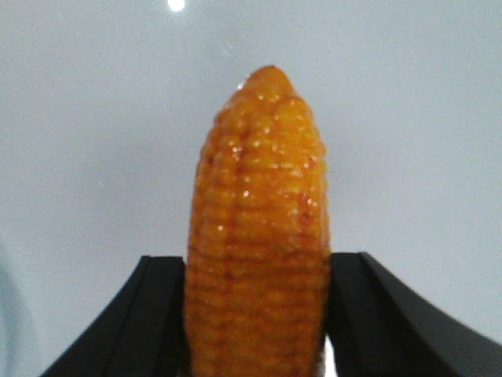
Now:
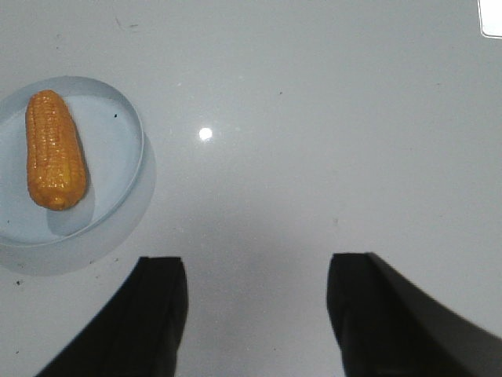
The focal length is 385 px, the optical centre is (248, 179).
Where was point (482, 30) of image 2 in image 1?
out of view
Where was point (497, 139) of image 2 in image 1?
out of view
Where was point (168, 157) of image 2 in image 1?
[48, 331]
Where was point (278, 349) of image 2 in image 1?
out of view
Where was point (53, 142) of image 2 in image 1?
out of view
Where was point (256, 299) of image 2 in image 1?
out of view
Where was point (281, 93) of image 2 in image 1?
hidden
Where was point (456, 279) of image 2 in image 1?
out of view
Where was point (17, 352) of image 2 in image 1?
out of view
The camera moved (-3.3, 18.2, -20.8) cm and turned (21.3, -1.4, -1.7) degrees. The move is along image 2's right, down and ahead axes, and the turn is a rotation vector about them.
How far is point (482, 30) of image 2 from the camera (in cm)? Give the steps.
Match in image 1: out of view, so can't triangulate
Depth: about 43.3 cm
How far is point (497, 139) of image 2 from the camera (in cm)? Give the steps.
Match in image 1: out of view, so can't triangulate
Depth: about 37.7 cm
